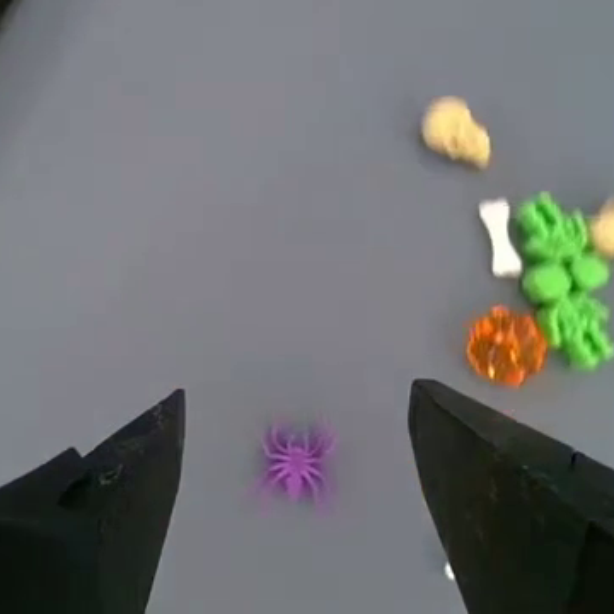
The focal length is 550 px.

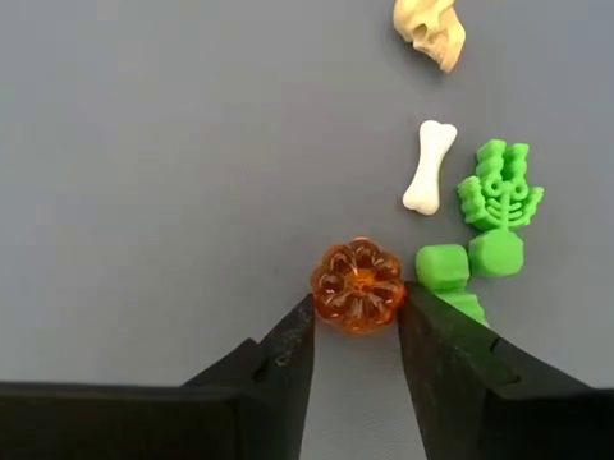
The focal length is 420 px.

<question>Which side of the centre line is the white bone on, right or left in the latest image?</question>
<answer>right</answer>
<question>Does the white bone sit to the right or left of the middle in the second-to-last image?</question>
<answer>right</answer>
